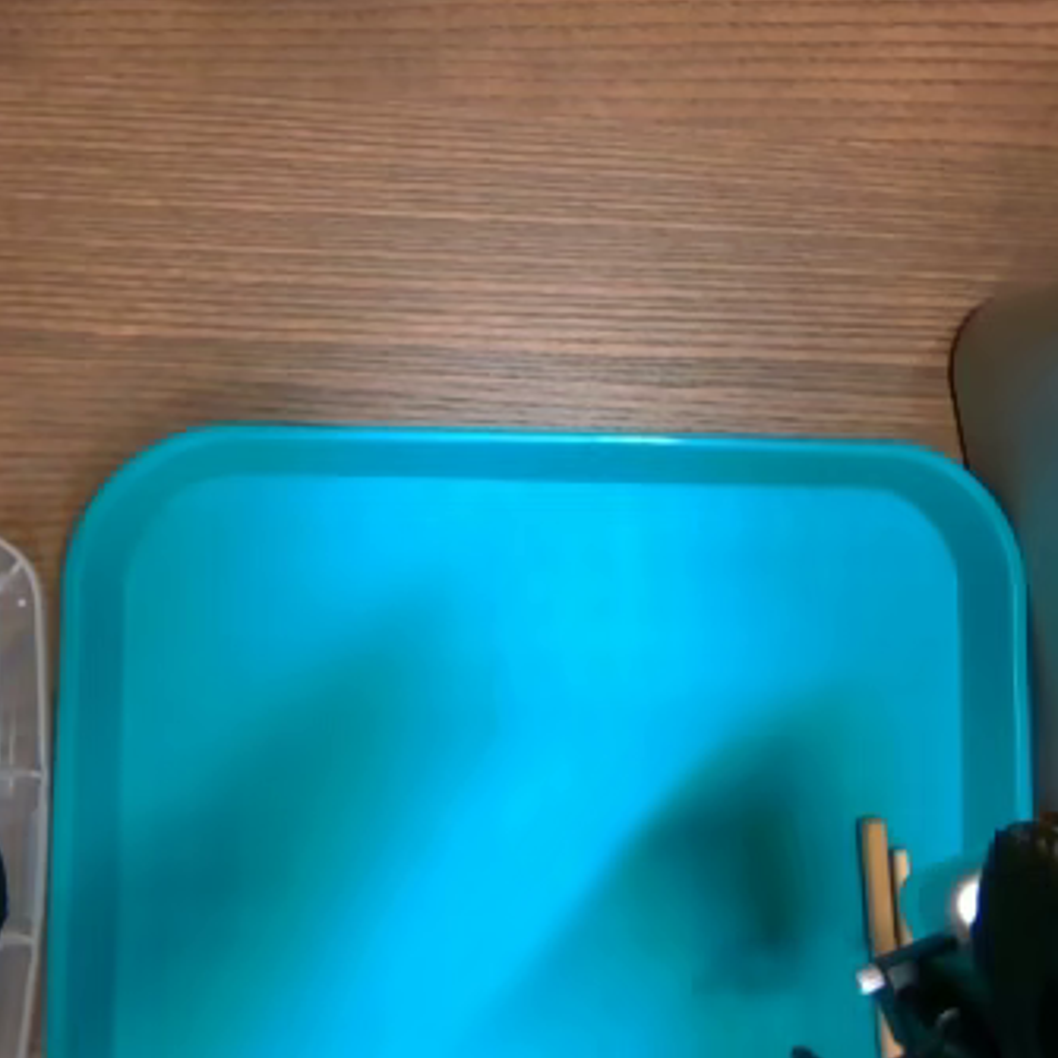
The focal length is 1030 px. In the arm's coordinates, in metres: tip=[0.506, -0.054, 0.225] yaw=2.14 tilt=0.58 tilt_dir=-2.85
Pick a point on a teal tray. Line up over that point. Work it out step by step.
Teal tray: at (506, 683)
Spot straight below the gripper: (359, 676)
Gap right in the image ≈ 0.046 m
Gap up in the image ≈ -0.003 m
Image right, in the arm's axes = (cos(yaw), sin(yaw)) = (cos(2.14), sin(2.14)) = (-0.539, 0.842)
Image up, in the arm's axes = (-sin(yaw), cos(yaw)) = (-0.842, -0.539)
Move = gap right * image right + gap up * image up = 0.046 * (-0.539, 0.842) + (-0.003) * (-0.842, -0.539) = (-0.022, 0.040) m
Goal = tip + move = (0.506, -0.054) + (-0.022, 0.040) = (0.484, -0.014) m
Distance to move = sqrt((-0.022)^2 + 0.040^2) = 0.046 m
Lined up before moving (within 0.02 m)? 0.046 >= 0.02, so no
